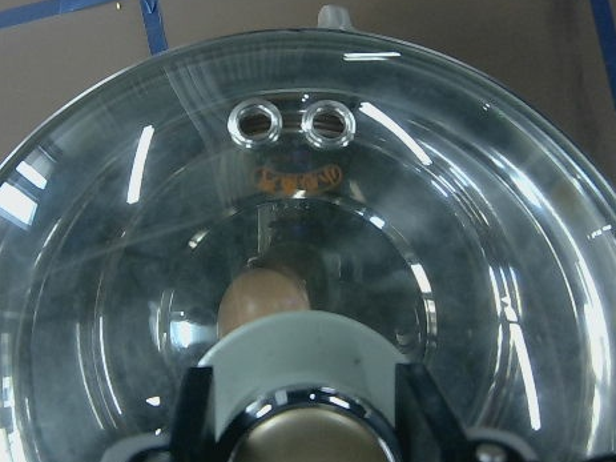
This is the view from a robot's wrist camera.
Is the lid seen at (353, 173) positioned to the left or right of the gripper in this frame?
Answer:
Right
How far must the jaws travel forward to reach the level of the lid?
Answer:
9.8cm
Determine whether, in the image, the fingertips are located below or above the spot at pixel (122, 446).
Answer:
Above
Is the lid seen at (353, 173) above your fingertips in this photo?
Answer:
Yes
